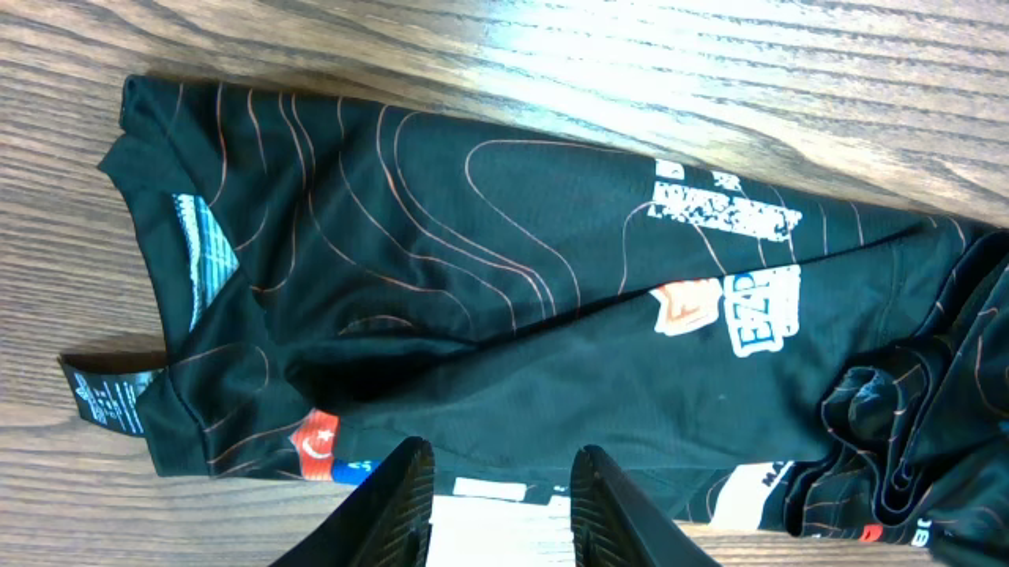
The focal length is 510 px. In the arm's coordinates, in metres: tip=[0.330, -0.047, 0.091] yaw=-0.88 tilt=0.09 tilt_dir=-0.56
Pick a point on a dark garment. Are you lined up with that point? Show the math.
Dark garment: at (415, 262)
Where the gripper would land: (482, 278)
Offset right in the picture ≈ -0.022 m
Offset up in the picture ≈ 0.008 m
Picture right, in the arm's axes = (cos(yaw), sin(yaw)) = (cos(-0.88), sin(-0.88)) = (0.637, -0.771)
Picture up, in the arm's axes = (-sin(yaw), cos(yaw)) = (0.771, 0.637)
Move = offset right · picture right + offset up · picture up = -0.022 · (0.637, -0.771) + 0.008 · (0.771, 0.637) = (-0.008, 0.022) m
Goal = tip + move = (0.330, -0.047) + (-0.008, 0.022) = (0.322, -0.025) m
Length of the move = √((-0.008)² + 0.022²) = 0.023 m
Lined up (within 0.02 m)? 0.023 ≥ 0.02, so no
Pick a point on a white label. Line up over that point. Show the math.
White label: at (762, 292)
Where the gripper would land: (482, 278)
Offset right in the picture ≈ 0.098 m
Offset up in the picture ≈ -0.006 m
Picture right, in the arm's axes = (cos(yaw), sin(yaw)) = (cos(-0.88), sin(-0.88)) = (0.637, -0.771)
Picture up, in the arm's axes = (-sin(yaw), cos(yaw)) = (0.771, 0.637)
Move = offset right · picture right + offset up · picture up = 0.098 · (0.637, -0.771) + (-0.006) · (0.771, 0.637) = (0.058, -0.079) m
Goal = tip + move = (0.330, -0.047) + (0.058, -0.079) = (0.388, -0.126) m
Length of the move = √(0.058² + (-0.079)²) = 0.098 m
Lined up to begin with (within 0.02 m)? 0.098 ≥ 0.02, so no
